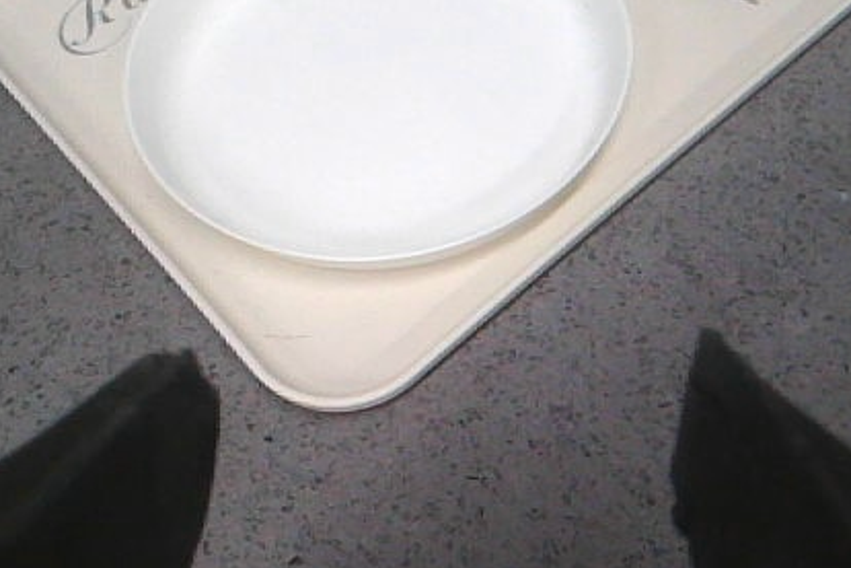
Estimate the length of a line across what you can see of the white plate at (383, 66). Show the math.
True size ≈ 18.0 cm
Opposite edges: (128, 72), (630, 72)
Apparent size = 630 − 128 = 502 px
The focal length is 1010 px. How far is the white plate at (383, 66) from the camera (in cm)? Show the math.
Distance = focal length × true size ÷ apparent size = 1010 × 18.0 ÷ 502 = 36.2 cm
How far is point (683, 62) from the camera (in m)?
0.38
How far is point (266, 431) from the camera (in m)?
0.31
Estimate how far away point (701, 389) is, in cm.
11.1
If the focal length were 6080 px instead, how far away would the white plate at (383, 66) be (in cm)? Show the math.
Distance = focal length × true size ÷ apparent size = 6080 × 18.0 ÷ 502 = 218.0 cm
